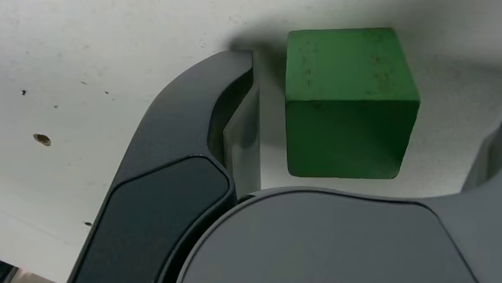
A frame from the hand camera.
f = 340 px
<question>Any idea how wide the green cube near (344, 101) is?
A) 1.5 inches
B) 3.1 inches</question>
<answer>A) 1.5 inches</answer>
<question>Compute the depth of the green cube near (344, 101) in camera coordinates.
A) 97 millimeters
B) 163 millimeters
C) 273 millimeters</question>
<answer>A) 97 millimeters</answer>
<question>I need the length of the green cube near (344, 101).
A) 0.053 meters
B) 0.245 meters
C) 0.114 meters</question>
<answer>A) 0.053 meters</answer>
